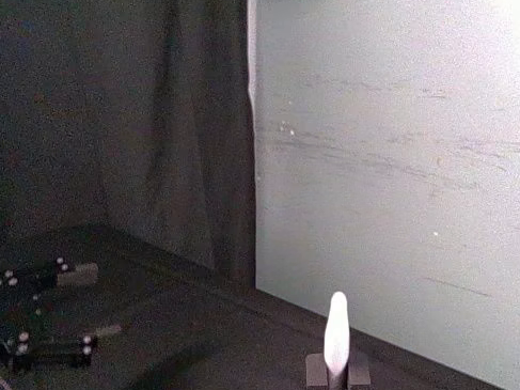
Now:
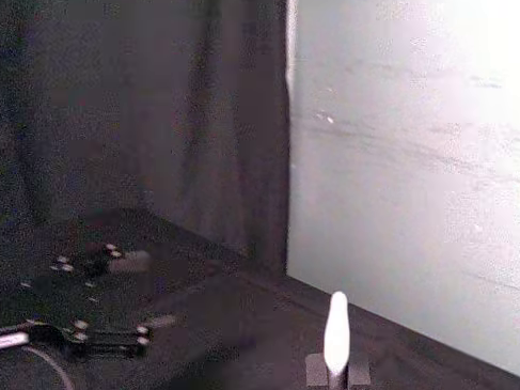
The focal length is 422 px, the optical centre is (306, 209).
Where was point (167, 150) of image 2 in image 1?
[129, 164]
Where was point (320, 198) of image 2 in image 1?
[285, 209]
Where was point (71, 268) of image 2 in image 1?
[15, 282]
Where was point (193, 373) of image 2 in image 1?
[145, 382]
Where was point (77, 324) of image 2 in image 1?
[20, 336]
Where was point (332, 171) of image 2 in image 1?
[296, 182]
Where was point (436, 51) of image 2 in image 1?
[389, 65]
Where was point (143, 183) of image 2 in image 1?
[106, 197]
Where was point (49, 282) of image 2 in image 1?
out of view
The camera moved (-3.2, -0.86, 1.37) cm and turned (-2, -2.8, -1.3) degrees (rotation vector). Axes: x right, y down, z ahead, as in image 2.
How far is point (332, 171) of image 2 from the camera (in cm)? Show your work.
Match in image 1: (296, 182)
Lens distortion: small
Corrected for the turn = (296, 182) rotated by (2, 2.8, 1.3) degrees = (317, 167)
Shift in x = 317 − 332 = -15 px
Pixels from centre = 317 − 306 = 11 px
Depth = (focal length × move right − pixels from centre × move ahead) / shift = (422 × (-3.2) − 11 × 1.37) / (-15) = (-1350.4 − 15.07) / (-15) = -1365.47 / (-15) = 91.0 cm
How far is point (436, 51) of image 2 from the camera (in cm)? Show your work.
Match in image 1: (389, 65)
Lens distortion: small
Corrected for the turn = (389, 65) rotated by (2, 2.8, 1.3) degrees = (415, 49)
Shift in x = 415 − 436 = -21 px
Pixels from centre = 415 − 306 = 109 px
Depth = (focal length × move right − pixels from centre × move ahead) / shift = (422 × (-3.2) − 109 × 1.37) / (-21) = (-1350.4 − 149.33) / (-21) = -1499.73 / (-21) = 71.4 cm
